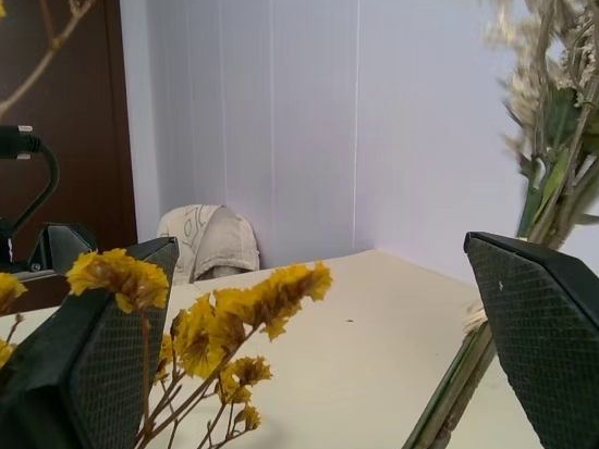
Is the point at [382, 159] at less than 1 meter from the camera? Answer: yes
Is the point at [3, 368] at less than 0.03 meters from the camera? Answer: no
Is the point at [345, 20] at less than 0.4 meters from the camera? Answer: no
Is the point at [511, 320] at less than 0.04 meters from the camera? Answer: no
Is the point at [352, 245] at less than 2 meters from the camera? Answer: yes
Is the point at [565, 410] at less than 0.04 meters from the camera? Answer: no
